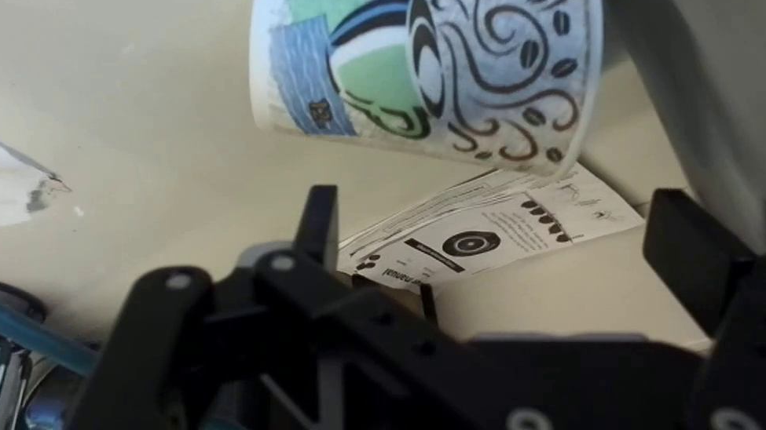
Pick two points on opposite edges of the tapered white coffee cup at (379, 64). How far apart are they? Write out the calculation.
True size ≈ 12.4 cm
Opposite edges: (250, 64), (601, 64)
Apparent size = 601 - 250 = 351 px
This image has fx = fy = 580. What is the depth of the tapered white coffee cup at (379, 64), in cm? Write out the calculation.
Depth = focal length · true size / apparent size = 580 · 12.4 / 351 = 20.5 cm
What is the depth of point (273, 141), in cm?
32.4
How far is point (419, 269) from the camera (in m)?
0.473
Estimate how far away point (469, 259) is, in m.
0.473
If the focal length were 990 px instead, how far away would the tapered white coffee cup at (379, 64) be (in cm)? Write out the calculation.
Depth = focal length · true size / apparent size = 990 · 12.4 / 351 = 35.0 cm
